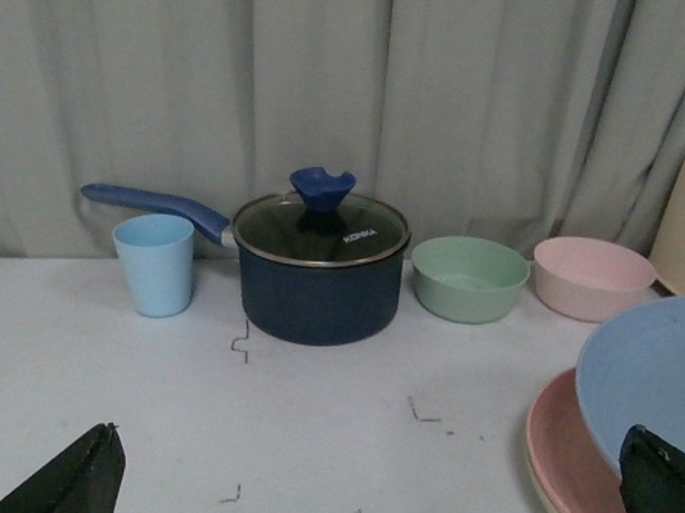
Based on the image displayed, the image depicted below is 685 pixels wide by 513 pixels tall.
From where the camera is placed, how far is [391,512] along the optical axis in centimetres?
40.0

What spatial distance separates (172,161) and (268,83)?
0.129 metres

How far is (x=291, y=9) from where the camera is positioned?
555mm

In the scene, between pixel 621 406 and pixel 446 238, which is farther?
pixel 446 238

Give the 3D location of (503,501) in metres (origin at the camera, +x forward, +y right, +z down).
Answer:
(0.414, 0.110, 0.168)

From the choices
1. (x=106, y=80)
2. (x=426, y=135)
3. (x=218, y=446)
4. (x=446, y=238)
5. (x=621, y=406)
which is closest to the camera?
(x=621, y=406)

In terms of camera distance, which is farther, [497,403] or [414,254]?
[414,254]

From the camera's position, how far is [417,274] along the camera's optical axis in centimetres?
63.2

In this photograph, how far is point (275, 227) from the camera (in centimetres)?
57.5

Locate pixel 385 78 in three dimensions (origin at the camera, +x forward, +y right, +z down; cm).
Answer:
(60.3, 4.0, -17.0)

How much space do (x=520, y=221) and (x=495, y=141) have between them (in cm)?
10.6

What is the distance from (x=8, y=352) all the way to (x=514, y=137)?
0.542m

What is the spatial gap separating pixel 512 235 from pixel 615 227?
0.377ft

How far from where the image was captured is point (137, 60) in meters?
0.565

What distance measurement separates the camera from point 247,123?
61.7cm

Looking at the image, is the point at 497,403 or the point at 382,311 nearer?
the point at 497,403

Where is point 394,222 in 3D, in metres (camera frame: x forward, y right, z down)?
(0.592, 0.049, -0.031)

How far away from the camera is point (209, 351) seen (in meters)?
0.551

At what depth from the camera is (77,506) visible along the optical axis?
7.9 centimetres

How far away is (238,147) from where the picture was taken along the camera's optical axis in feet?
2.047

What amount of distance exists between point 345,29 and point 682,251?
0.412 m

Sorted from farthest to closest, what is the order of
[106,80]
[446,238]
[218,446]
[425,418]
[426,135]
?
[446,238] > [426,135] > [106,80] > [425,418] > [218,446]

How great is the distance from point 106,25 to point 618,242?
1.938ft
